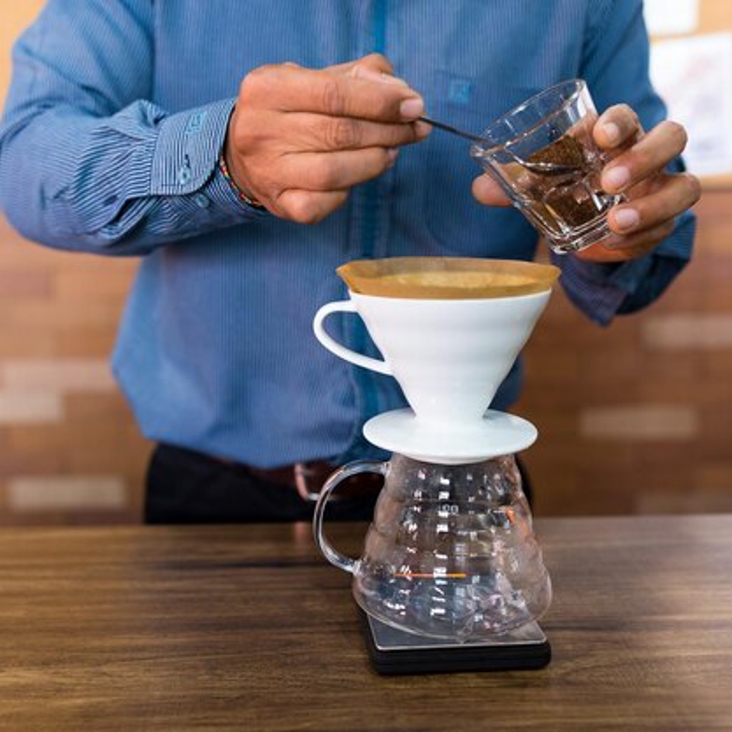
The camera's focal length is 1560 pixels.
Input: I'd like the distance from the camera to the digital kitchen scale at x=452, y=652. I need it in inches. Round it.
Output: 36
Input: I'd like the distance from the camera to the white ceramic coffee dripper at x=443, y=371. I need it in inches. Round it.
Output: 36
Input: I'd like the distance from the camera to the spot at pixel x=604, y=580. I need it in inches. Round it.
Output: 41
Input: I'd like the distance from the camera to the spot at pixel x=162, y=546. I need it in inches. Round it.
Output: 44
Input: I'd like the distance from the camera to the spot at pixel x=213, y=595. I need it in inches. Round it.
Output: 41
